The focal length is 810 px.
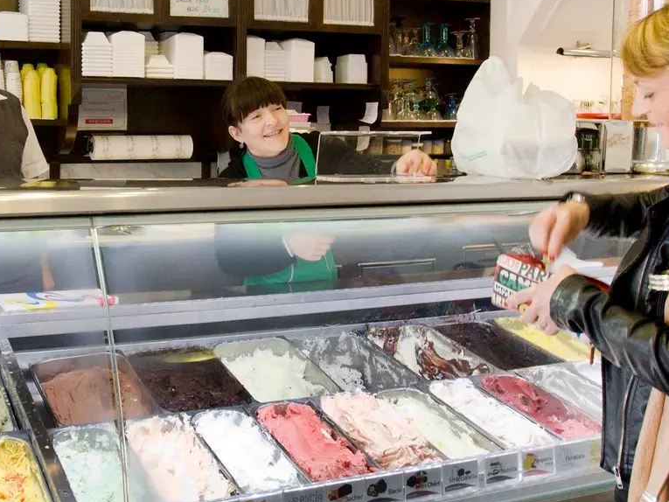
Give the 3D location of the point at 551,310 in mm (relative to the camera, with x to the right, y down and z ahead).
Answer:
(320, 88, 1201)

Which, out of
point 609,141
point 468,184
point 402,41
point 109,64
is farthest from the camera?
point 402,41

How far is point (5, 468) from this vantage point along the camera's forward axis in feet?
5.31

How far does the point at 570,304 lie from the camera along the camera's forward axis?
1167 millimetres

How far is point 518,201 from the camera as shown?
6.93 ft

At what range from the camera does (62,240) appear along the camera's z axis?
1.69 metres

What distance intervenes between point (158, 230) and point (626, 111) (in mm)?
1649

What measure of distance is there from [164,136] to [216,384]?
9.95ft

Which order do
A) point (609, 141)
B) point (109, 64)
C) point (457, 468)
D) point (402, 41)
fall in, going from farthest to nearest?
point (402, 41)
point (109, 64)
point (609, 141)
point (457, 468)

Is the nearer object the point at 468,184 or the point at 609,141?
the point at 468,184

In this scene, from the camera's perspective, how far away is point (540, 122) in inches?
85.8

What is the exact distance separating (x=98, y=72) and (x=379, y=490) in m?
3.43

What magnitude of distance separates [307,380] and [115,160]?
3052 millimetres

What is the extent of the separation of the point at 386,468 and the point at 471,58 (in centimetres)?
460

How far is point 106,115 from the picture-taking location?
4791 mm

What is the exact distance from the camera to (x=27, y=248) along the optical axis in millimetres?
1719

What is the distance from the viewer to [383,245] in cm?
213

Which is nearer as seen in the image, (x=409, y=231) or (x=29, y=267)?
(x=29, y=267)

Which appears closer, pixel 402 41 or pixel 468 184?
pixel 468 184

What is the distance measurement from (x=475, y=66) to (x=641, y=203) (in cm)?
454

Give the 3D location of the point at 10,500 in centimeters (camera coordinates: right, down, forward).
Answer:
(-62, 48, 154)

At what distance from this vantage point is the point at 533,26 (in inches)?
221

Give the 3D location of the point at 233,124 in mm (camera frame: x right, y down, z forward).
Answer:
(-390, -490, 3107)
